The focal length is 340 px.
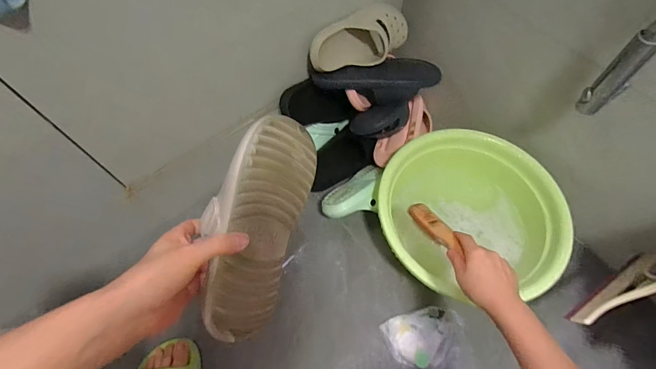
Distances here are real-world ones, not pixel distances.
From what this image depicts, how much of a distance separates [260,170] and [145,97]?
12.72 inches

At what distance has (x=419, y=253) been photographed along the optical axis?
0.705m

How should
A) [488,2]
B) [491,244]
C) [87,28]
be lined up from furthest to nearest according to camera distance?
[491,244]
[488,2]
[87,28]

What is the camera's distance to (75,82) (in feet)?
1.486

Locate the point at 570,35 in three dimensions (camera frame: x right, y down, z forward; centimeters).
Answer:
(40.2, -24.8, 55.7)

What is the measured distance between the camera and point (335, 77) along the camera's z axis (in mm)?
694

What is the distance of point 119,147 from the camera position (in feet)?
1.850

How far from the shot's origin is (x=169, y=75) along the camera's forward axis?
1.843ft

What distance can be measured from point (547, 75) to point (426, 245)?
394 millimetres

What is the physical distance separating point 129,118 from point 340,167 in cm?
44.5

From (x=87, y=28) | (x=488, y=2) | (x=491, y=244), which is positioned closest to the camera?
(x=87, y=28)

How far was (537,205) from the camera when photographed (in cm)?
67.8

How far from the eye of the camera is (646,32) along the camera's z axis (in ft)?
1.405

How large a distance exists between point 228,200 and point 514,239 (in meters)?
0.631

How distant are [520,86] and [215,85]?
0.592 m

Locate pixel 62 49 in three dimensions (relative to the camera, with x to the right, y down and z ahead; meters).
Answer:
(-0.328, -0.166, 0.413)

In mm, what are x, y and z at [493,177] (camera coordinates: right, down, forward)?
(355, -16, 720)

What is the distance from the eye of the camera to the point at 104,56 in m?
0.468

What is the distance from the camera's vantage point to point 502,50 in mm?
658

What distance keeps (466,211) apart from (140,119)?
0.679 m

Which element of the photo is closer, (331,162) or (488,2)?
(488,2)

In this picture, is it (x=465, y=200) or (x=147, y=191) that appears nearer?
(x=147, y=191)
